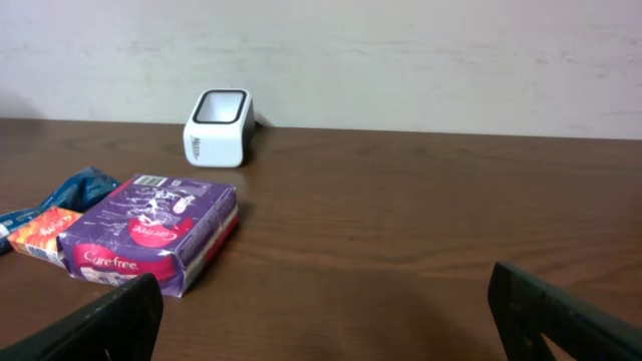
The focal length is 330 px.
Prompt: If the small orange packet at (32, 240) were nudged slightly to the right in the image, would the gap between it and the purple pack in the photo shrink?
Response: yes

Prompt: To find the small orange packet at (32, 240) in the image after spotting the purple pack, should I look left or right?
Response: left

